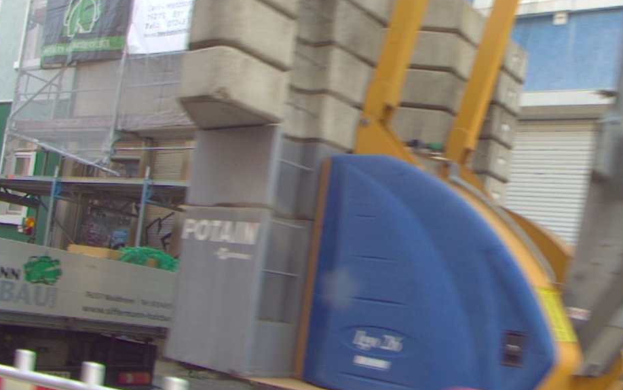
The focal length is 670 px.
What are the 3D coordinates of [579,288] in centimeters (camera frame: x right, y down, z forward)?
(143, 46, 340)

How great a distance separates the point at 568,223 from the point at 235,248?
15.5 feet

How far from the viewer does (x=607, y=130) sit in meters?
3.35

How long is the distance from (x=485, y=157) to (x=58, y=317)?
12.2 feet

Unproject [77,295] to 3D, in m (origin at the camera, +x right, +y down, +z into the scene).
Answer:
(-1.92, 0.82, 5.86)

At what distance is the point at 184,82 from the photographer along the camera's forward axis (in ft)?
12.6

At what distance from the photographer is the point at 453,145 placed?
5044 millimetres

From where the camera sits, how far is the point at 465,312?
10.7 feet

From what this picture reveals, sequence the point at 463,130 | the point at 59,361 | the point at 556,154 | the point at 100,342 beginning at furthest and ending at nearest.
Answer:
the point at 556,154 → the point at 100,342 → the point at 59,361 → the point at 463,130

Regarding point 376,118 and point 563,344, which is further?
point 376,118

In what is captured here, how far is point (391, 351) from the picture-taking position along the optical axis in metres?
3.39

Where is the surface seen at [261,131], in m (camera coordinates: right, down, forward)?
(-0.27, -0.34, 4.00)

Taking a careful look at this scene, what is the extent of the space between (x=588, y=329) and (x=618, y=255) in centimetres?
41

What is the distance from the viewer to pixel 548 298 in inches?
127

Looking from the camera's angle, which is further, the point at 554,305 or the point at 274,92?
the point at 274,92

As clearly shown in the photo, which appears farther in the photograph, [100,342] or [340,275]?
[100,342]

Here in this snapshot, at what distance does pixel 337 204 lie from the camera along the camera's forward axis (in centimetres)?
389

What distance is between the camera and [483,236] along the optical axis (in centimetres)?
332

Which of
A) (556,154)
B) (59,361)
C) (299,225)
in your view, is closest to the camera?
(299,225)

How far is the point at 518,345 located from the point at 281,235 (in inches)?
66.5

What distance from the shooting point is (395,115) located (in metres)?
4.46

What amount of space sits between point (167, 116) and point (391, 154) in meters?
8.60

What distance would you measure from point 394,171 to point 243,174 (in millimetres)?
910
